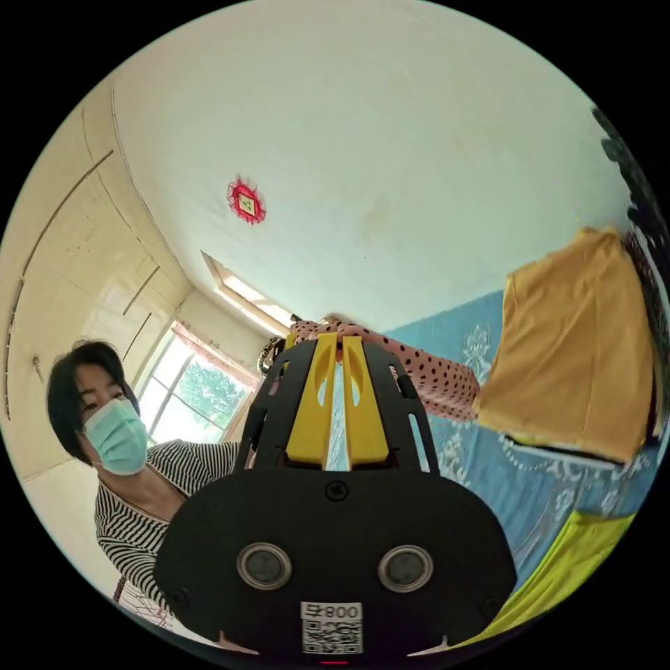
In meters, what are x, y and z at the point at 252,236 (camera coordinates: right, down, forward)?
(-0.576, -0.707, 1.145)

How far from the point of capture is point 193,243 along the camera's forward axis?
5.487 feet

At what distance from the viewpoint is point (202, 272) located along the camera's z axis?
253.9 centimetres

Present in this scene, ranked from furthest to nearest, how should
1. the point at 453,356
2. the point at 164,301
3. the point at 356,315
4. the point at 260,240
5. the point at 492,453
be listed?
1. the point at 164,301
2. the point at 356,315
3. the point at 260,240
4. the point at 453,356
5. the point at 492,453

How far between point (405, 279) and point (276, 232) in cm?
78.4

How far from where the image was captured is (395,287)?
1.004 meters

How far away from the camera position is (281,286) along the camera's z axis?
1.617 metres

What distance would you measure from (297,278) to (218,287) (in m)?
2.170

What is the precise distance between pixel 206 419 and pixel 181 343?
5.707 ft

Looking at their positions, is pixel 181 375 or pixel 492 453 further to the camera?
pixel 181 375

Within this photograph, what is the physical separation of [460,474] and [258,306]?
3.045 metres

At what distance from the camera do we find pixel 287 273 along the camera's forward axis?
1378mm

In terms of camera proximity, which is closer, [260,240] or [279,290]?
[260,240]

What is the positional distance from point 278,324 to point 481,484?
3.047 m

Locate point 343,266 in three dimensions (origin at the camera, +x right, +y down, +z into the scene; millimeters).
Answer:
(32, -413, 1050)

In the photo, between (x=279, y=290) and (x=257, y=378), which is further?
(x=257, y=378)

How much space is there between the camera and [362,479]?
0.048 metres

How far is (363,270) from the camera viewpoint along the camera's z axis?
100.4 cm

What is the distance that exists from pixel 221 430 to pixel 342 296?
4080 mm

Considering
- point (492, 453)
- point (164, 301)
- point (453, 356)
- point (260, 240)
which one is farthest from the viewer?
point (164, 301)

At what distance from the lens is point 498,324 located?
644 mm

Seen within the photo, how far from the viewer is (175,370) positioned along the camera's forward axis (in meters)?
3.419

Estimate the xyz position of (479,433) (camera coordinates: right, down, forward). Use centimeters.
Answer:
(47.5, 30.9, 50.5)
